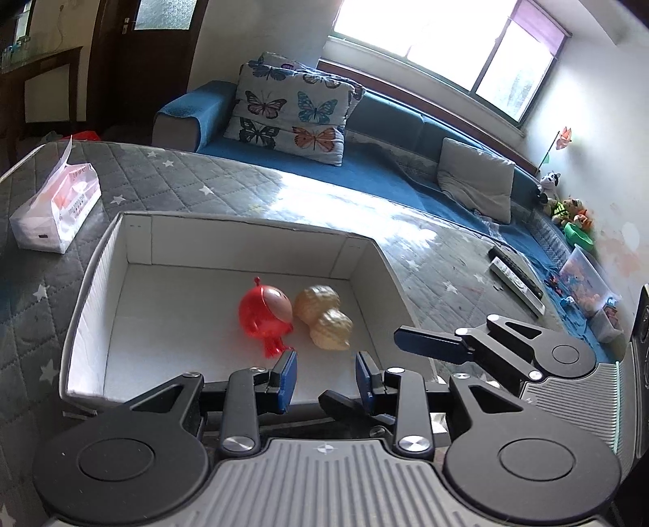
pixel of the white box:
[243, 231]
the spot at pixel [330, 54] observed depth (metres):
1.782
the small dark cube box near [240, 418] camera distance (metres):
Not in frame
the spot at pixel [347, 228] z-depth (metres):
0.461
